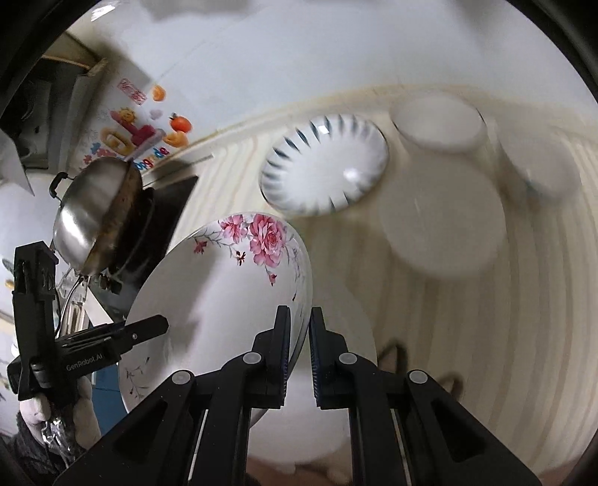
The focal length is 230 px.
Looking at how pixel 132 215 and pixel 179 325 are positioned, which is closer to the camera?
pixel 179 325

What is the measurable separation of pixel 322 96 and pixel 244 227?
10.83 inches

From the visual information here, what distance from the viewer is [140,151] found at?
511 mm

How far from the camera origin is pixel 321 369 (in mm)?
74

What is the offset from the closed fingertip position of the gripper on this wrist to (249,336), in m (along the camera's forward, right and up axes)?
(0.053, -0.043, -0.032)

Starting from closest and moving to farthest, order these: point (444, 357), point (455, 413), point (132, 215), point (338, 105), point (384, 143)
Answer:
point (455, 413)
point (444, 357)
point (384, 143)
point (338, 105)
point (132, 215)

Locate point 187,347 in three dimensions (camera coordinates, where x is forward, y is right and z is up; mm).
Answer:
(196, -110, -92)

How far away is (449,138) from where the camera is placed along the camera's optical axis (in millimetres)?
192

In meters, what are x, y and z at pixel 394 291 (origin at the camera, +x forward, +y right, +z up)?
(0.223, 0.098, -0.039)

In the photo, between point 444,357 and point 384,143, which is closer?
point 444,357

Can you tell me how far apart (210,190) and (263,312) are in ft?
1.123

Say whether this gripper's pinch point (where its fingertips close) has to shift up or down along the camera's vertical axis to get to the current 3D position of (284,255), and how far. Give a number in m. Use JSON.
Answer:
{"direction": "up", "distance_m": 0.035}

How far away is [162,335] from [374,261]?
241mm

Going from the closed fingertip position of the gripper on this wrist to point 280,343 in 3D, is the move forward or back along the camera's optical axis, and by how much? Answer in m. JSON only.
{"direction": "back", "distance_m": 0.041}

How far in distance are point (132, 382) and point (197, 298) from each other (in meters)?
0.110

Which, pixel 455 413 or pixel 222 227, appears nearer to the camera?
pixel 455 413

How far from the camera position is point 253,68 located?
0.905 feet

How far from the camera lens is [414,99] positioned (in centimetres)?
22.9

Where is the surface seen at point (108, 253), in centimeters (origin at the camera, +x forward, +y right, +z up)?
(35.5, -39.3, 0.1)

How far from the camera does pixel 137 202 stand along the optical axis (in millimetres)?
391

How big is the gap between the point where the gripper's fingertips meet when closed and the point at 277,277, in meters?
0.053

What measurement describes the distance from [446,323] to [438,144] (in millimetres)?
183

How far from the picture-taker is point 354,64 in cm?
24.1

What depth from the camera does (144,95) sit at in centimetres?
32.3

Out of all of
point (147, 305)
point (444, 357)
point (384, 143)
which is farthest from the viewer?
point (384, 143)

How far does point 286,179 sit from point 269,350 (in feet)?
0.999

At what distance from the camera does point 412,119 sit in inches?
8.72
